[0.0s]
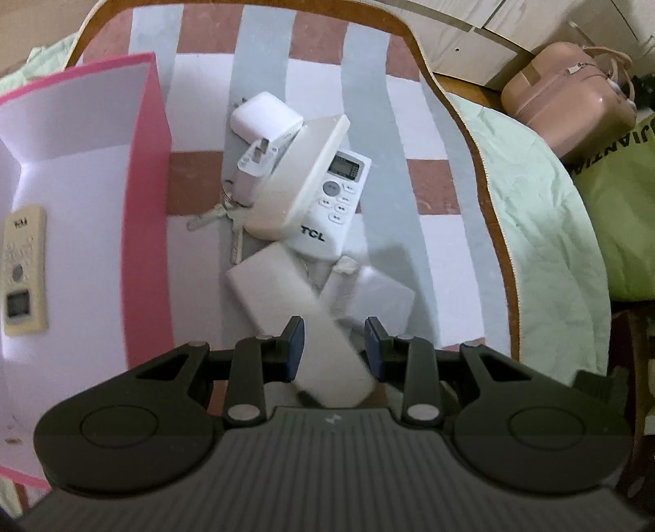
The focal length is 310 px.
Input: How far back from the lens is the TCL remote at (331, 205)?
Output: approximately 27.2 cm
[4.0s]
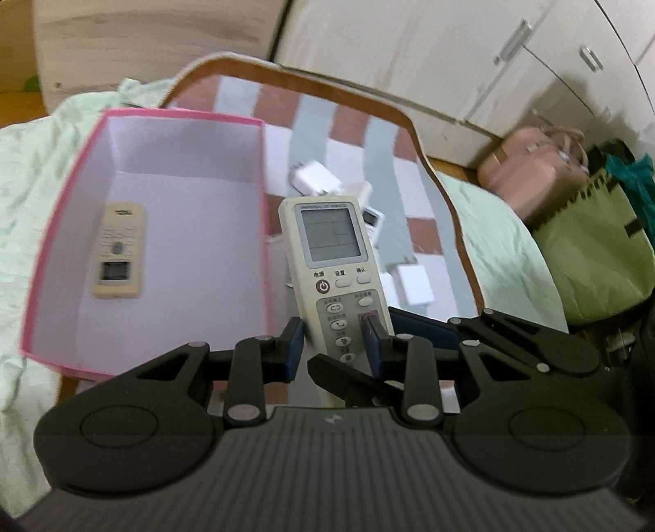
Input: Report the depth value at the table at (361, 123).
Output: approximately 51.8 cm
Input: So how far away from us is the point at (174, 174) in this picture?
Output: approximately 37.5 cm
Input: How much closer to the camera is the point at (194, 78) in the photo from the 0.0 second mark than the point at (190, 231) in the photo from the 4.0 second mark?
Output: 6.3 cm
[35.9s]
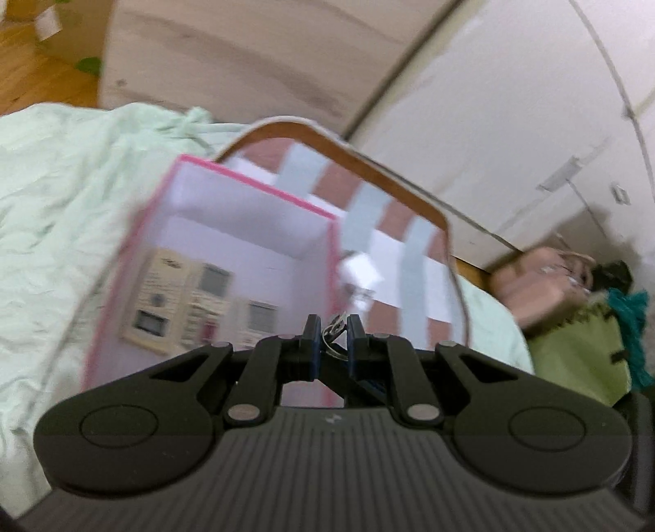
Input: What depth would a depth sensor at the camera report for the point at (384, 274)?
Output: approximately 53.5 cm
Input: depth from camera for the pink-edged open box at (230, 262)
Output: approximately 38.9 cm
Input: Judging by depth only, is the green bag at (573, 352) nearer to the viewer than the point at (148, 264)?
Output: nope
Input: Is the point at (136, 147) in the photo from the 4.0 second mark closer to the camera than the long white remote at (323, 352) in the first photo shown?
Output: nope
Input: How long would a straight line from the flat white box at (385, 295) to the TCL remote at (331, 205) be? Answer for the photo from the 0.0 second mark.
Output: approximately 9.2 cm
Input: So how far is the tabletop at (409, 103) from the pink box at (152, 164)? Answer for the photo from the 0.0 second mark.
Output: approximately 31.9 cm
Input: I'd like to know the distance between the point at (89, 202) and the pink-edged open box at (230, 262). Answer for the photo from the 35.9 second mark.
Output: approximately 21.5 cm
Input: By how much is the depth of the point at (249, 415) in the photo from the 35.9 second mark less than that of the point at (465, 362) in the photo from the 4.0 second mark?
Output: 2.4 cm
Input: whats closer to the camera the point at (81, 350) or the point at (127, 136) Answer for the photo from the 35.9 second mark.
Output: the point at (81, 350)
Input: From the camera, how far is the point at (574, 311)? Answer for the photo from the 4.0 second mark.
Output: approximately 45.4 cm
